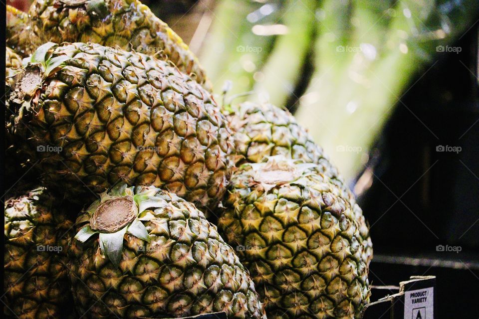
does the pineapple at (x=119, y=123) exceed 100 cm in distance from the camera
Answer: no
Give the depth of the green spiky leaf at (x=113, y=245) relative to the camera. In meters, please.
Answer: approximately 0.516 m
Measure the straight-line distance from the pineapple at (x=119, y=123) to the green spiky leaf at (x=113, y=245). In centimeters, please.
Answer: approximately 9.4 cm
